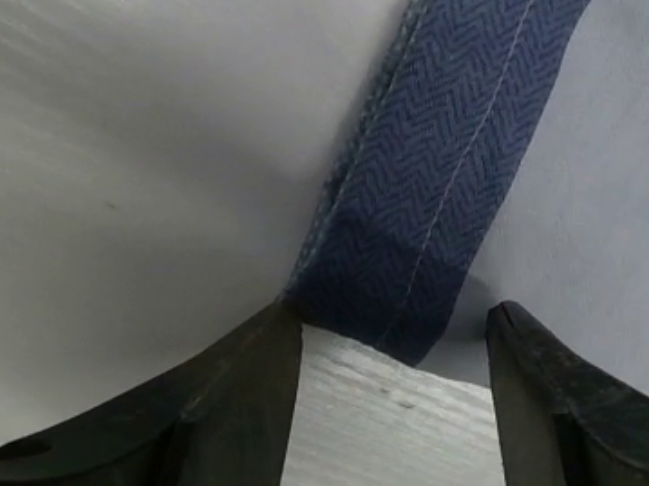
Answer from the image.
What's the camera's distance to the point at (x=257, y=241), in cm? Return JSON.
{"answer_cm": 14.3}
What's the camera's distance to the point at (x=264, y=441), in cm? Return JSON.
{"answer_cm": 12.9}
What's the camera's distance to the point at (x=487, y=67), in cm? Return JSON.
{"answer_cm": 13.5}
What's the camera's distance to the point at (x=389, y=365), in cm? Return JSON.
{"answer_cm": 15.5}
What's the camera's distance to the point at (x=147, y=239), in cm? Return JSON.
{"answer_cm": 14.0}
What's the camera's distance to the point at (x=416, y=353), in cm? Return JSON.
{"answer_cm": 15.4}
